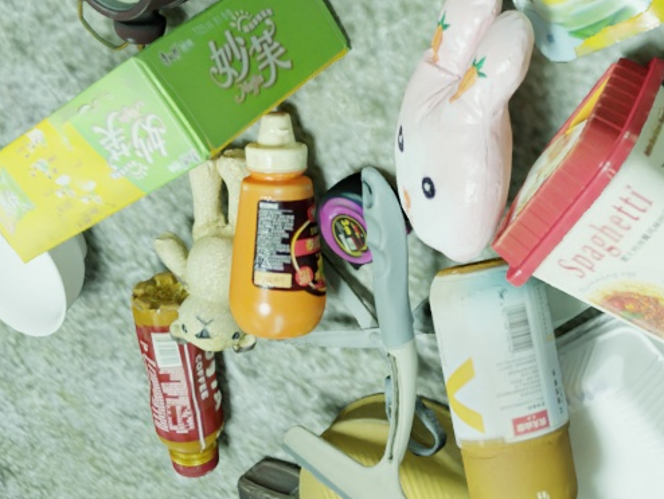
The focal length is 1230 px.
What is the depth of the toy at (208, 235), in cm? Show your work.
Edge pixels: (203, 163), (212, 352)
Physical size ≈ 13.4 cm
Size in the image = sqrt((212 - 203)^2 + (352 - 163)^2) = 189 px
Depth = focal length * physical size / size in the image = 1230 * 13.4 / 189 = 87.2 cm
